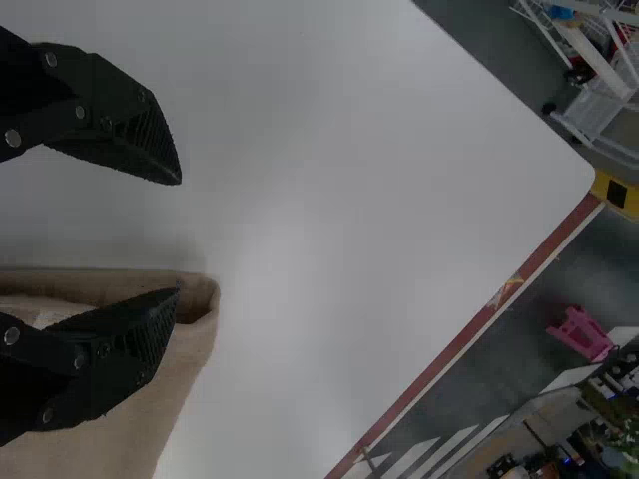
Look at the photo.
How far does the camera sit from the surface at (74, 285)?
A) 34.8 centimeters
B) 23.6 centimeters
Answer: B
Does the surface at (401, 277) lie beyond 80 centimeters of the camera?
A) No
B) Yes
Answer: A
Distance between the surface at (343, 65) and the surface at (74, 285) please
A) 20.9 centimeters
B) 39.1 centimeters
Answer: A
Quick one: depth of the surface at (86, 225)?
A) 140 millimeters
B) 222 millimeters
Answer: B
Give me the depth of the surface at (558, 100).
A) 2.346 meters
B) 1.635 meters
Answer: B
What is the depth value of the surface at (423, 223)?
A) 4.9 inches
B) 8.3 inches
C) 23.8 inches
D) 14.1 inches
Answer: D
